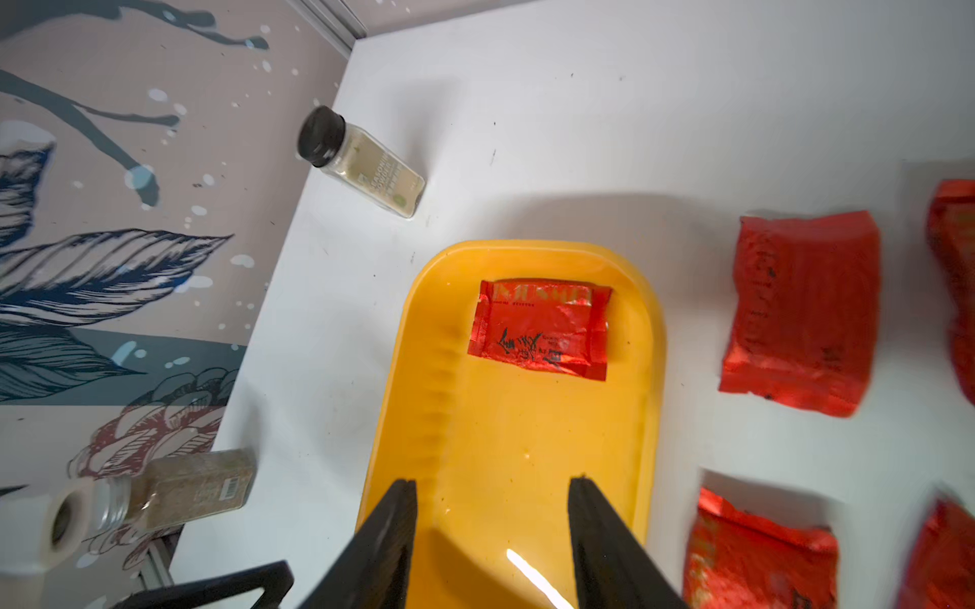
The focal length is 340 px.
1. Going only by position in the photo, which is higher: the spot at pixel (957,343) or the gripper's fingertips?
the spot at pixel (957,343)
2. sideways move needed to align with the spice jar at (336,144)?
left 11.9 centimeters
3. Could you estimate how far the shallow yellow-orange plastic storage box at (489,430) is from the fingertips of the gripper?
16.1 centimeters
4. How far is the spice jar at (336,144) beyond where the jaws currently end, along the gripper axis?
22.1 centimeters
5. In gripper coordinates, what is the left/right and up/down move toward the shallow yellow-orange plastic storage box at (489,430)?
left 0.1 centimeters and down 10.3 centimeters
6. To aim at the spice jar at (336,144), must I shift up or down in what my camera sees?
up
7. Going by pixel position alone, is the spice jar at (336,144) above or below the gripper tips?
above
